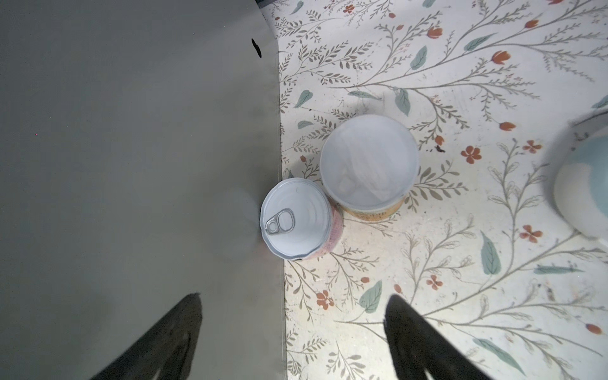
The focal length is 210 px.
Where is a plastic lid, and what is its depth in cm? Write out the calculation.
Position in the image: (368, 165)
Opposite edges: (319, 162), (418, 162)
Size in pixels = 418 - 319 = 99 px
Actual size ≈ 7.4 cm
Depth = focal length · actual size / size in pixels = 210 · 7.4 / 99 = 15.7 cm
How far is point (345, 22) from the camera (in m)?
0.313
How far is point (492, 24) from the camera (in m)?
0.236
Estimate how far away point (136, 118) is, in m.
0.119
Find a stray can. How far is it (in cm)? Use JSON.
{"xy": [300, 219], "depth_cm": 20.4}
